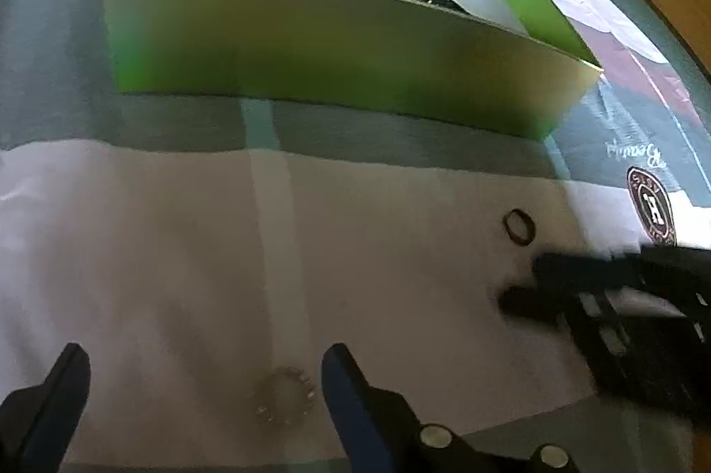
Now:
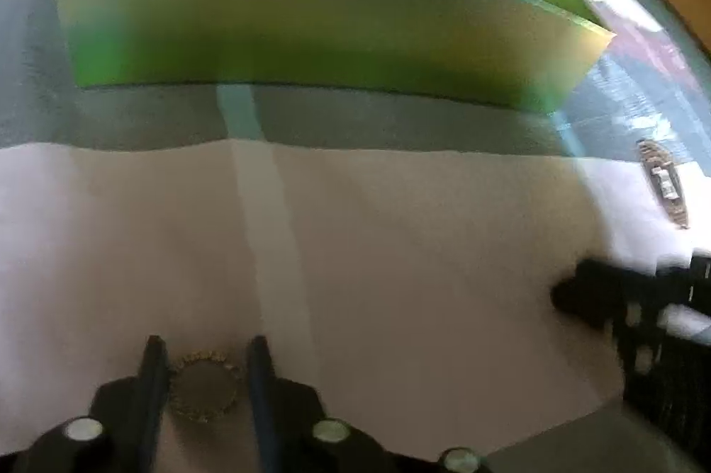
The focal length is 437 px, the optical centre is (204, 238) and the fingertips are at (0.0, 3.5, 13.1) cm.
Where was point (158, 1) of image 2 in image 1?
[193, 24]
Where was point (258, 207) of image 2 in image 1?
[271, 211]
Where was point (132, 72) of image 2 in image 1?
[167, 83]
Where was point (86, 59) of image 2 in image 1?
[126, 69]
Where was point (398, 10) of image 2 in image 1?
[405, 44]
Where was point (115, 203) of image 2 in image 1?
[147, 198]
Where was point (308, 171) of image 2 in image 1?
[317, 180]
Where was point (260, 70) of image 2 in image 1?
[280, 88]
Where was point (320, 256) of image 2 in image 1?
[322, 258]
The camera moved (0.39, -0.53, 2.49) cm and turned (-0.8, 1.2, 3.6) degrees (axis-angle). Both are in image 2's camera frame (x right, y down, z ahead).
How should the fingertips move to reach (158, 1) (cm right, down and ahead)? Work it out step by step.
Match in image 1: (193, 24)
Lens distortion: too large to triangulate
Depth by eye ≈ 14.4 cm
Right of the camera ≈ -1.7 cm
Down from the camera ≈ -8.8 cm
Offset = (right, down, depth) − fingertips = (-1.7, -8.8, 14.4) − (0.0, 3.5, 13.1) = (-1.7, -12.3, 1.3) cm
Would closing now pinch that exact spot? no
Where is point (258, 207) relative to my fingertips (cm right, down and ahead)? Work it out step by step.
Match in image 1: (271, 211)
Lens distortion: small
With the camera's turn undone = (271, 211) rotated by (0.8, -1.2, -3.6) degrees = (260, 201)
Shift in y = 201 − 207 = -6 px, too small to triangulate
Depth by eye ≈ 15.9 cm
Right of the camera = (x − centre x) × depth ÷ focal length = (258 − 204) × 15.9 ÷ 437 = 2.0 cm
Down from the camera = (y − centre y) × depth ÷ focal length = (207 − 238) × 15.9 ÷ 437 = -1.1 cm
Offset = (right, down, depth) − fingertips = (2.0, -1.1, 15.9) − (0.0, 3.5, 13.1) = (2.0, -4.6, 2.8) cm
Would closing now pinch that exact spot? no
